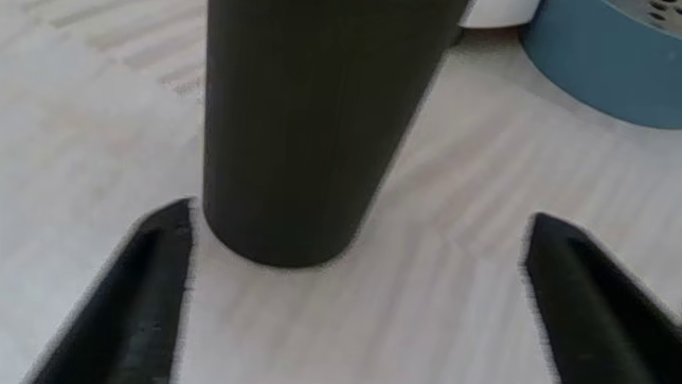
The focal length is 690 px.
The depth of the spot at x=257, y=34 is 0.19 metres.
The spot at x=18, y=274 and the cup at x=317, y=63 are 0.13 metres apart.
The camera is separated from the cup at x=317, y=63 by 0.19 metres.
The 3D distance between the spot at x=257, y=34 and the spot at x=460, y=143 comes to 0.17 metres.
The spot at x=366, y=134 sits 0.22 metres from the camera.
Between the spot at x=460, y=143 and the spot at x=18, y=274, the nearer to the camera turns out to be the spot at x=18, y=274.
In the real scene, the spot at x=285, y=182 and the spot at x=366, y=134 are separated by 0.03 metres, point to point.
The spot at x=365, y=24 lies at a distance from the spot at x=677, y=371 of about 0.12 metres.
